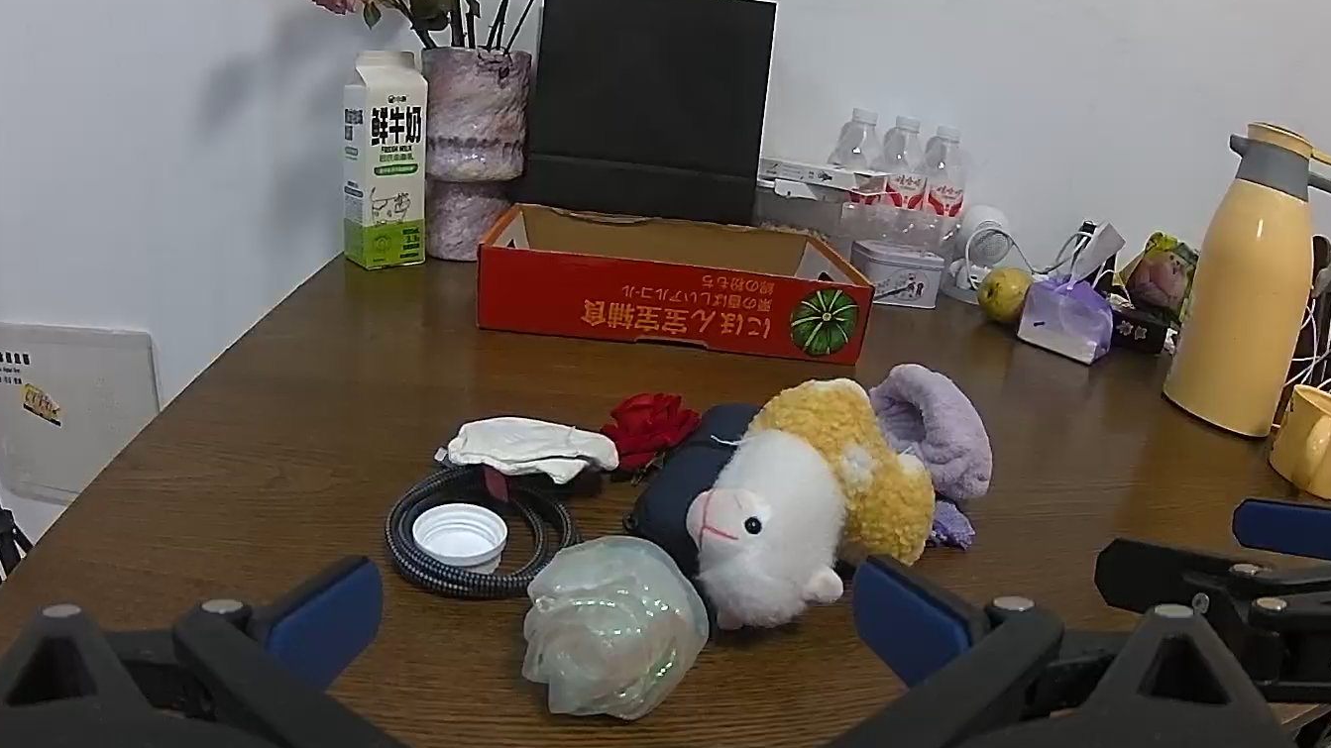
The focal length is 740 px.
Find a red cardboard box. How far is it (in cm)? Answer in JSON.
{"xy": [673, 304], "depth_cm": 59.4}
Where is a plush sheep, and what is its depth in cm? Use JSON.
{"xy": [807, 505], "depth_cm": 27.6}
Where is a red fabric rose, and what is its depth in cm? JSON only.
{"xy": [651, 425], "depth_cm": 39.5}
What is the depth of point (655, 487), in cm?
34.9
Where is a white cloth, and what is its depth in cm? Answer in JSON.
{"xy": [528, 447], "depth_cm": 33.9}
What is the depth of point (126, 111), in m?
0.82
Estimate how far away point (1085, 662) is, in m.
0.08
